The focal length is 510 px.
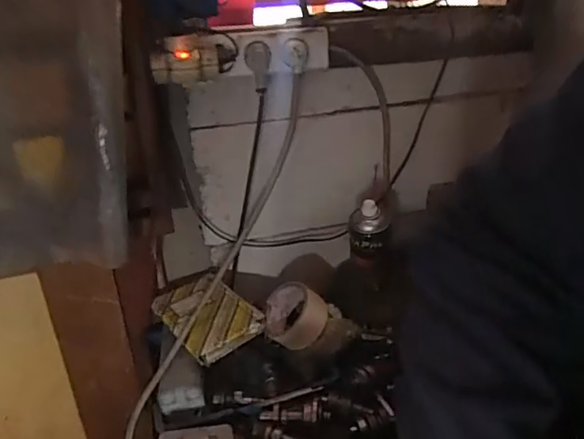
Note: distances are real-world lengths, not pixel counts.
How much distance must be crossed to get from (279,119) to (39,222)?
376mm

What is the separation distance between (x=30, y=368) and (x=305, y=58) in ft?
2.176

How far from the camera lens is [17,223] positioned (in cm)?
62.3

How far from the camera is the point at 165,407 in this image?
0.669m

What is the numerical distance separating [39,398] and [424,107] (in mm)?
837

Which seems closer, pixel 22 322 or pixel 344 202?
pixel 22 322

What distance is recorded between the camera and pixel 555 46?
818 millimetres

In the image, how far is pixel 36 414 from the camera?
90.8 centimetres

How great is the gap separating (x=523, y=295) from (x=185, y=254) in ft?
2.120

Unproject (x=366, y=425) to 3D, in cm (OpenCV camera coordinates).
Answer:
(9.5, 26.2, 65.0)

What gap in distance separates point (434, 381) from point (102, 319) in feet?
2.271

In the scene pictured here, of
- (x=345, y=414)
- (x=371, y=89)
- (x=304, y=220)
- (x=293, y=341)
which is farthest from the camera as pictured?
(x=304, y=220)

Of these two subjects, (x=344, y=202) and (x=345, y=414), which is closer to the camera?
(x=345, y=414)

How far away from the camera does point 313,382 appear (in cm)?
71.6

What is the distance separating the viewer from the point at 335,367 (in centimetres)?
72.0

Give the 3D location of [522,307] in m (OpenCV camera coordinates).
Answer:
(0.141, 0.053, 0.312)

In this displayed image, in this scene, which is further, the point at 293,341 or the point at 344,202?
the point at 344,202

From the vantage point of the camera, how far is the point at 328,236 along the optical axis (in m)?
0.926

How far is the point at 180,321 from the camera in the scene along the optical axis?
2.443ft

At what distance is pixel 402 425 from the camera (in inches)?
12.30

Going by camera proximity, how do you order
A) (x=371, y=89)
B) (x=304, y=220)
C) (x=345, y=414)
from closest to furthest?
(x=345, y=414) → (x=371, y=89) → (x=304, y=220)

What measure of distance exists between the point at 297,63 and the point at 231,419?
489mm

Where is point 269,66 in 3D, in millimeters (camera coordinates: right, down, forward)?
(-32, -216, 721)
